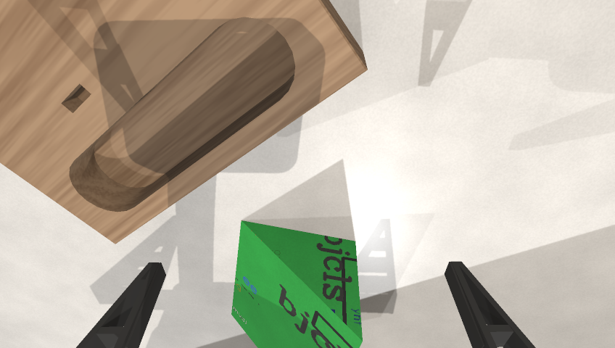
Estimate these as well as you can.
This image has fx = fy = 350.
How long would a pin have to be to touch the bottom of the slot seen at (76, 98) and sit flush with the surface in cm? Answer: 0.7 centimetres
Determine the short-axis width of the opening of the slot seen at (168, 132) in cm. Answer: 2.5 centimetres
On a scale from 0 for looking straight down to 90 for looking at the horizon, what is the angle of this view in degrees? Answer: 34 degrees
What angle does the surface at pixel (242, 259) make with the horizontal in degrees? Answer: 42 degrees
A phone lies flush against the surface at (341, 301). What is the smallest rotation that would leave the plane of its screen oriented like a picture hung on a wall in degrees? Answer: 0 degrees
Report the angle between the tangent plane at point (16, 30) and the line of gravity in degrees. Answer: 90 degrees
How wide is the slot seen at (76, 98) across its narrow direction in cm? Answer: 0.4 centimetres
